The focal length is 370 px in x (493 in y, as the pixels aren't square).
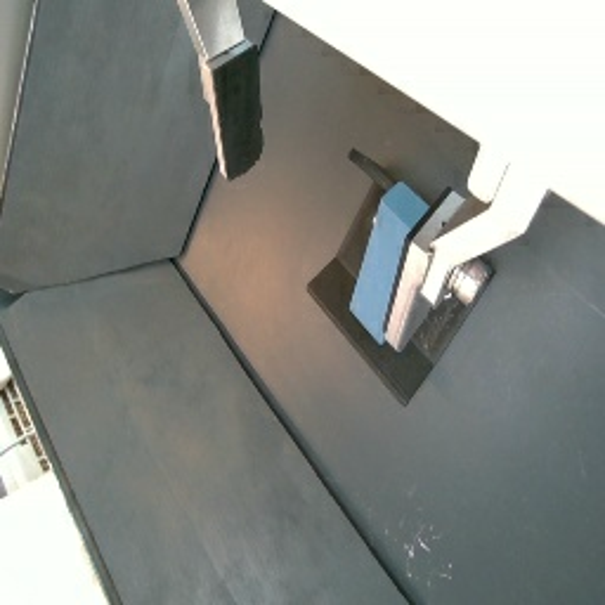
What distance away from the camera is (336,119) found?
14.27 inches

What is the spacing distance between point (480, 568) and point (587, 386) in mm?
146

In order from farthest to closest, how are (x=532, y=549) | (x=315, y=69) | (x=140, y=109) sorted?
1. (x=140, y=109)
2. (x=315, y=69)
3. (x=532, y=549)

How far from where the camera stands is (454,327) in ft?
1.020

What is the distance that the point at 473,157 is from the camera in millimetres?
302

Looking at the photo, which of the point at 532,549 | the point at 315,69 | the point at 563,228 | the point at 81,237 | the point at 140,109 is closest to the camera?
the point at 563,228

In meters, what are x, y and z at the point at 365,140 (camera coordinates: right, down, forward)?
(0.066, -0.115, 0.349)

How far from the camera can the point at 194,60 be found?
0.396 m

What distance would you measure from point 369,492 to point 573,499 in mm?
166

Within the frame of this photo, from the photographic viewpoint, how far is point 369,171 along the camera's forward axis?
0.282 metres

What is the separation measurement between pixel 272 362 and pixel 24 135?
0.330 metres

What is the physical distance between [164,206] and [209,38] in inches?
13.91

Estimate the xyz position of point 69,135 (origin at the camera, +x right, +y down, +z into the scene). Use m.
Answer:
(-0.252, -0.140, 0.408)

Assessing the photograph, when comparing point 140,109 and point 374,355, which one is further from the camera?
point 140,109

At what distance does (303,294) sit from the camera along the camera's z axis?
1.292 feet

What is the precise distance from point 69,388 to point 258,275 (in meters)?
0.240

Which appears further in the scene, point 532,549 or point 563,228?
point 532,549

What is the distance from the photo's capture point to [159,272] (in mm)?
483

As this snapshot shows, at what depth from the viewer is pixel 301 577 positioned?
0.351 meters

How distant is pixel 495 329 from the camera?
0.988 ft

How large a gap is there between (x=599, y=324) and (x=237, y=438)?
1.082 ft

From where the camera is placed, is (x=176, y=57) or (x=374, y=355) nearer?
(x=374, y=355)

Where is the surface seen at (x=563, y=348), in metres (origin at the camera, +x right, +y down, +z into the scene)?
(0.204, 0.026, 0.278)
